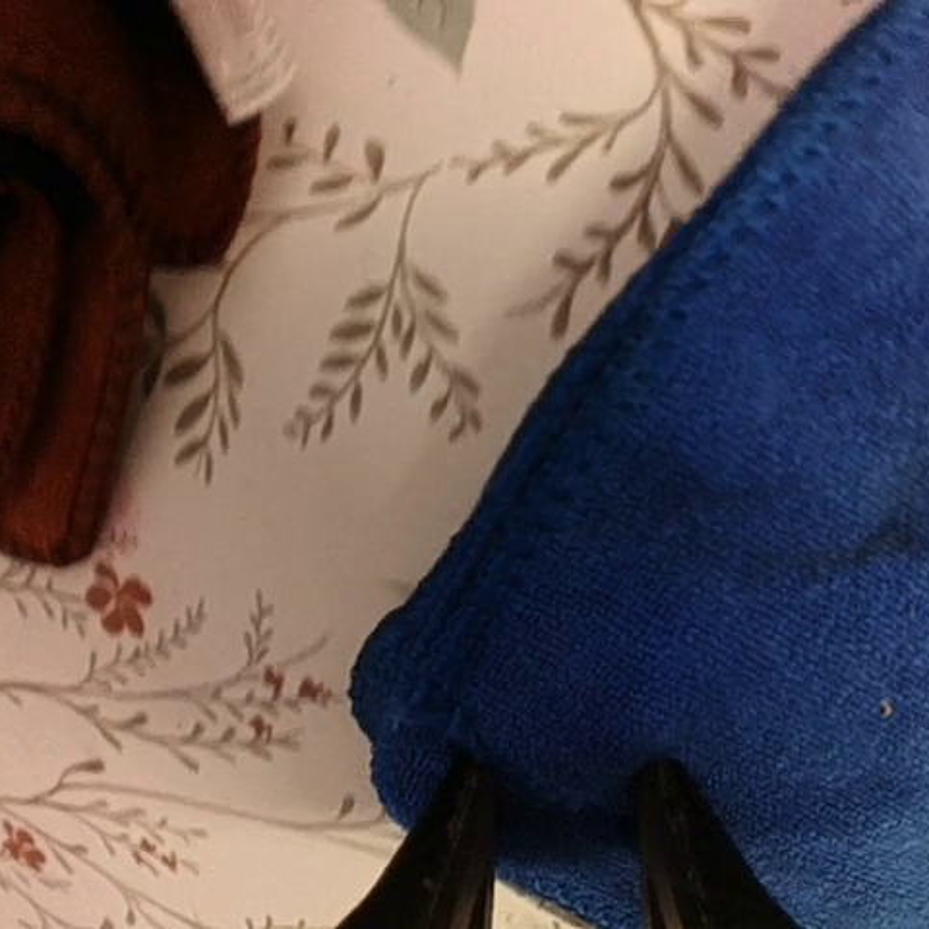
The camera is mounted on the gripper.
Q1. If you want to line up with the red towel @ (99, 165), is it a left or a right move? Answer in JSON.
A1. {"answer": "left"}

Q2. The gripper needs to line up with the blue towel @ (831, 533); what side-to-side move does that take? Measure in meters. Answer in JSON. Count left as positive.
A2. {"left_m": -0.04}

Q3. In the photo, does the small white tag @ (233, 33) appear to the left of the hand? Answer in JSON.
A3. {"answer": true}

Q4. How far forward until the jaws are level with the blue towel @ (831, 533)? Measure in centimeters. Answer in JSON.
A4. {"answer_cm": 1}

